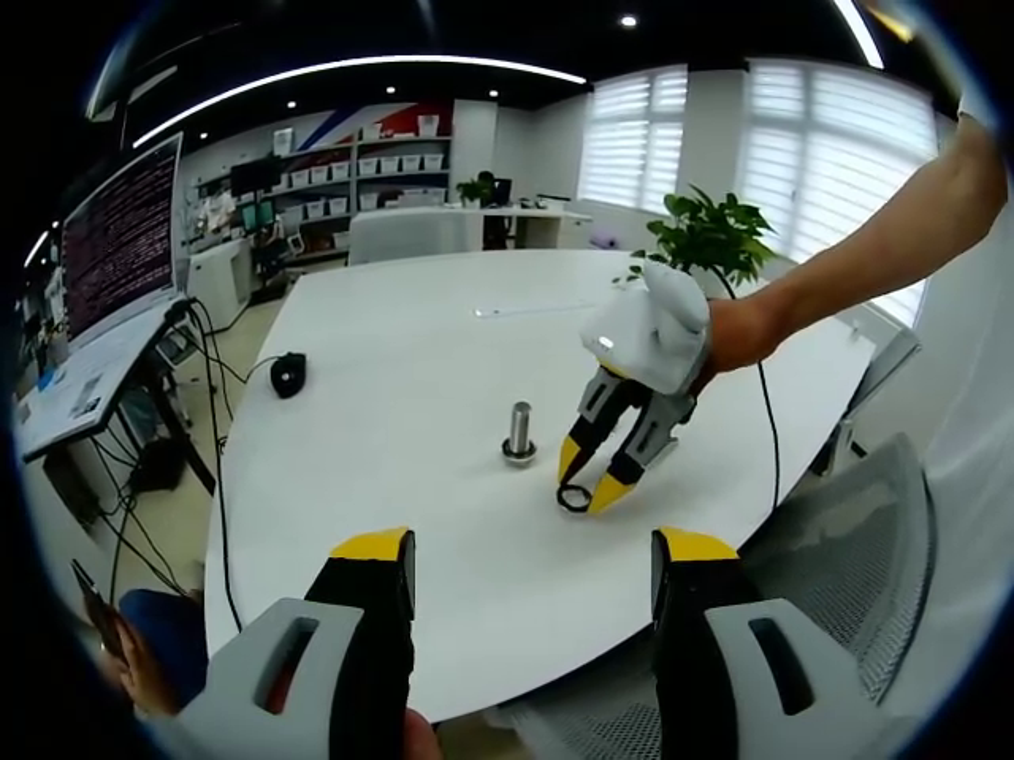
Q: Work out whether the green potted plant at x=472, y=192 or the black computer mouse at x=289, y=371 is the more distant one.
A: the green potted plant
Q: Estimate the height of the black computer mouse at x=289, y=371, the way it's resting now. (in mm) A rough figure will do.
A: 33 mm
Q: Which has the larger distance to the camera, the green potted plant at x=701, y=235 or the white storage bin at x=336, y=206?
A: the white storage bin
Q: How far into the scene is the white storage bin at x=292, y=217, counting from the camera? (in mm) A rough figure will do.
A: 3153 mm
